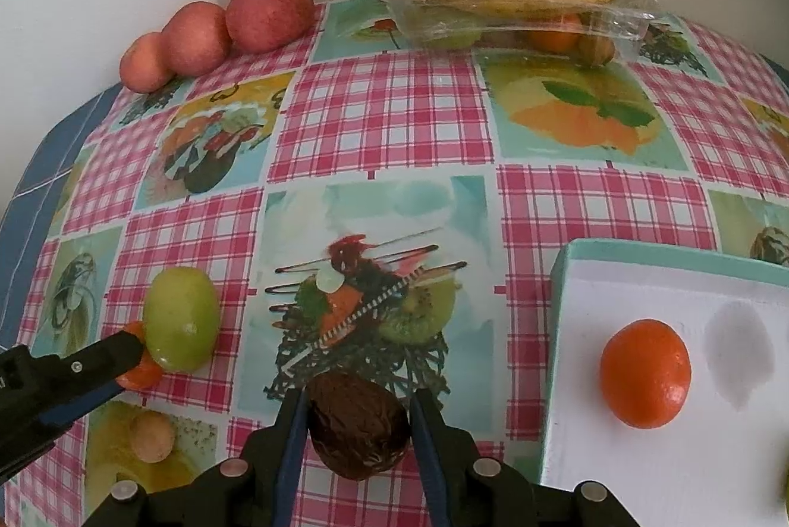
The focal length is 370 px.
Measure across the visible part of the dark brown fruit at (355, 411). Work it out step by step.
Actual size ≈ 3.6 cm
Endpoints: (348, 372), (369, 478)
Size in pixels = √((369 − 348)² + (478 − 372)²) = 108 px
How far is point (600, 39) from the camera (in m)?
0.143
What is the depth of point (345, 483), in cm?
13.6
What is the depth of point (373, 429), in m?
0.107
